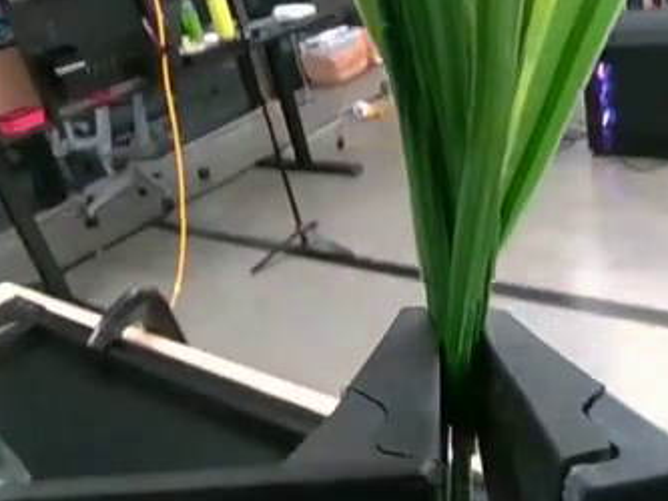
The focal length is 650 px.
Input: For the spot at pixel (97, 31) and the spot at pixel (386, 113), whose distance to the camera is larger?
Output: spot at pixel (386, 113)
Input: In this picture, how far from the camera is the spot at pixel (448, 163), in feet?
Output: 0.3
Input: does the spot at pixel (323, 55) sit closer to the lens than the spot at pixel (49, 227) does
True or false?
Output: false
